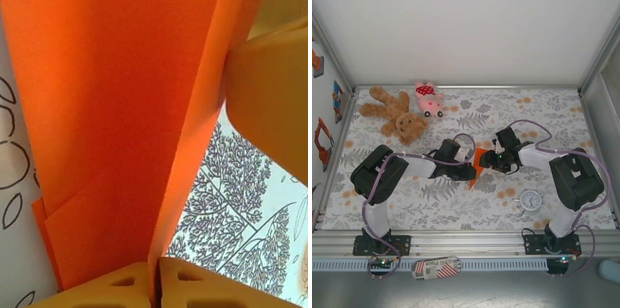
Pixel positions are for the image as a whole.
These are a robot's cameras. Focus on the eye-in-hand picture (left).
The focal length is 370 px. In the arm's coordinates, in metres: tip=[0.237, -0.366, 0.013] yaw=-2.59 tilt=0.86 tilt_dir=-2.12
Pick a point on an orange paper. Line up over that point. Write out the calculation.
Orange paper: pixel (115, 54)
Going straight down, the gripper lands at: (140, 270)
Error right in the image ≈ -0.014 m
Error up in the image ≈ 0.054 m
Image right, in the arm's axes = (cos(yaw), sin(yaw)) = (cos(-2.59), sin(-2.59)) = (-0.852, -0.524)
Image up, in the arm's axes = (-sin(yaw), cos(yaw)) = (0.524, -0.852)
Move = error right · image right + error up · image up = -0.014 · (-0.852, -0.524) + 0.054 · (0.524, -0.852) = (0.040, -0.039) m
Target = tip + move = (0.237, -0.366) + (0.040, -0.039) = (0.277, -0.405) m
Distance to move = √(0.040² + (-0.039)²) = 0.056 m
Lined up before moving (within 0.02 m)? 0.056 ≥ 0.02, so no
